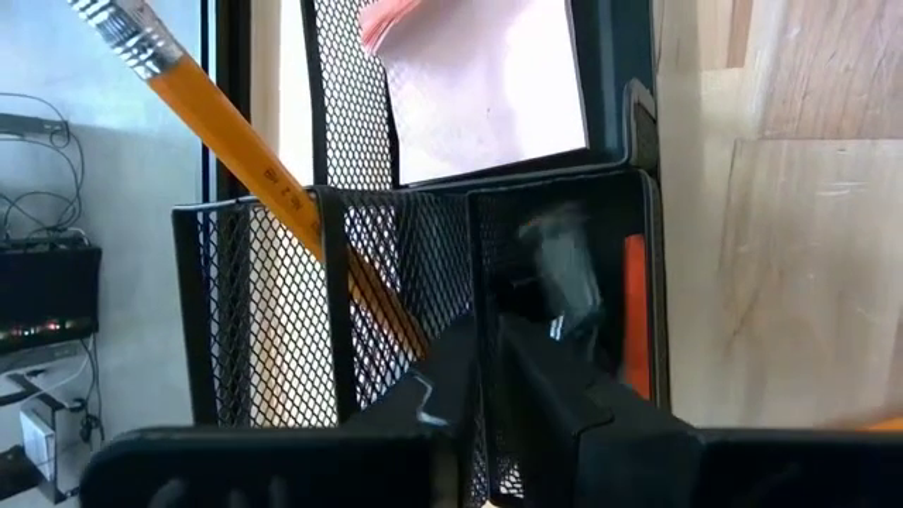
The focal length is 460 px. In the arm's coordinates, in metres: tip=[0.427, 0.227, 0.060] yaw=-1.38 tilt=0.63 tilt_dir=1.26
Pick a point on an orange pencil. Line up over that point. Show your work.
Orange pencil: at (256, 162)
Where the gripper would land: (562, 310)
Gap right in the picture ≈ -0.016 m
Gap up in the picture ≈ 0.036 m
Picture right, in the arm's axes = (cos(yaw), sin(yaw)) = (cos(-1.38), sin(-1.38)) = (0.190, -0.982)
Picture up, in the arm's axes = (-sin(yaw), cos(yaw)) = (0.982, 0.190)
Move = gap right * picture right + gap up * picture up = -0.016 * (0.190, -0.982) + 0.036 * (0.982, 0.190) = (0.032, 0.023) m
New position = tip + move = (0.427, 0.227) + (0.032, 0.023) = (0.459, 0.250) m
Distance to move = sqrt(0.032^2 + 0.023^2) = 0.039 m
Lined up to begin with (within 0.02 m)? 0.039 >= 0.02, so no
